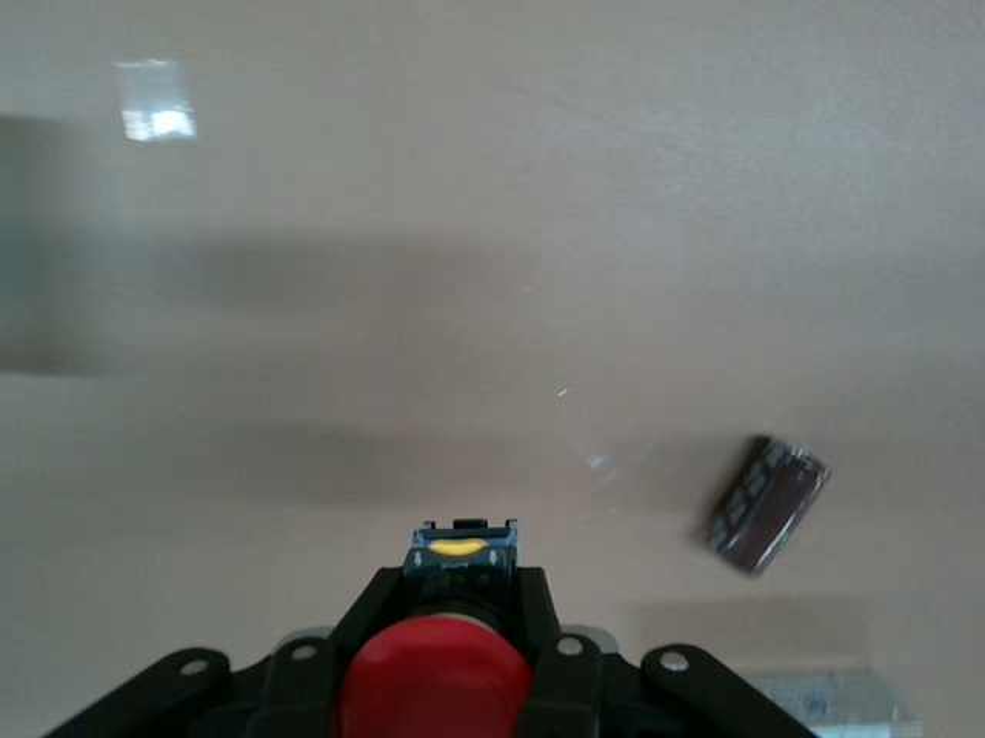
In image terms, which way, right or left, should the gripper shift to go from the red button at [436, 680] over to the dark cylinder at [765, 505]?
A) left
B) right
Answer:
B
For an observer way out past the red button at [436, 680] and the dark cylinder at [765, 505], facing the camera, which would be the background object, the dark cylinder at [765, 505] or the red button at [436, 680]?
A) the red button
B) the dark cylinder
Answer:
A
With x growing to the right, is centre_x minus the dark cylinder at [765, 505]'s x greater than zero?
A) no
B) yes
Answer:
A
